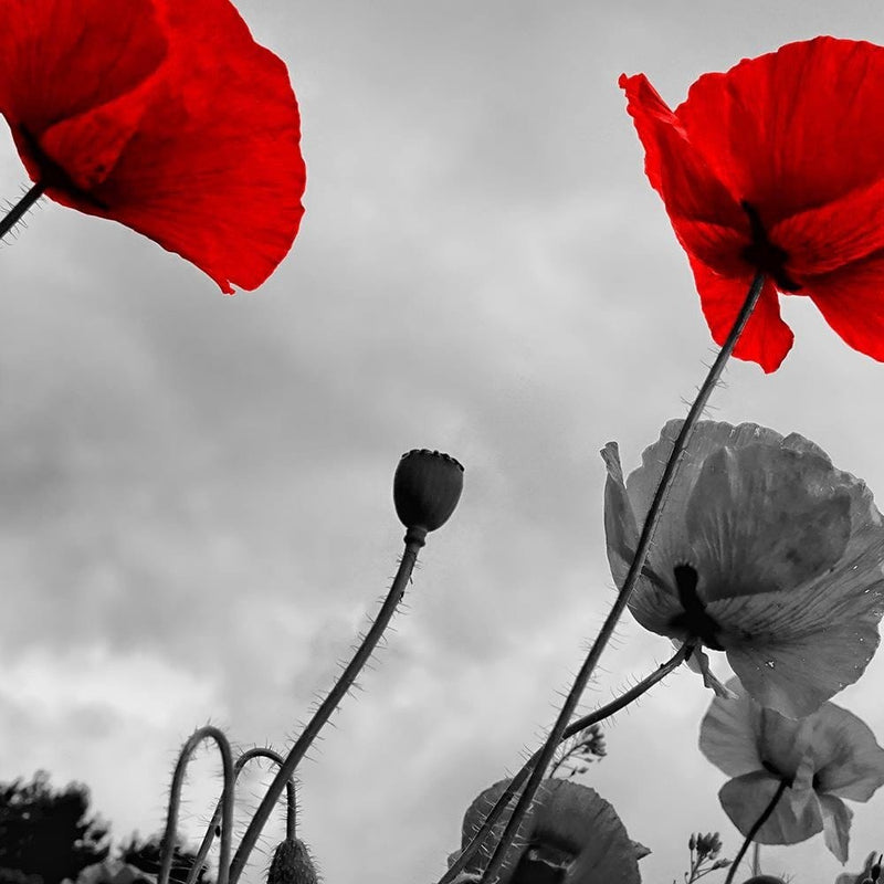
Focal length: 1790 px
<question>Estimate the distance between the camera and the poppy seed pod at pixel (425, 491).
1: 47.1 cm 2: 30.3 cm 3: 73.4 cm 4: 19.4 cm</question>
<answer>2</answer>
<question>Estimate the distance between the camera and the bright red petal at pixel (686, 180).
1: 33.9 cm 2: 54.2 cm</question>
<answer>1</answer>
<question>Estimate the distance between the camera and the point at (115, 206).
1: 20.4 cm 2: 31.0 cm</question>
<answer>2</answer>
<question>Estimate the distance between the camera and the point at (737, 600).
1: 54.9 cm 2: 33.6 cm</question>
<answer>2</answer>
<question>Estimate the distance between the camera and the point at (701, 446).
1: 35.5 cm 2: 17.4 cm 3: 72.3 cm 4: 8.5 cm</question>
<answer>1</answer>
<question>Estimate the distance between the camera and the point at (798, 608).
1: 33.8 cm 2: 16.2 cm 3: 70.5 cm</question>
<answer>1</answer>
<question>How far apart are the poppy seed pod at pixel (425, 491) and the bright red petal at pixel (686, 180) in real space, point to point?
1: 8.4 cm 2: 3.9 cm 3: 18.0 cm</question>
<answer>1</answer>
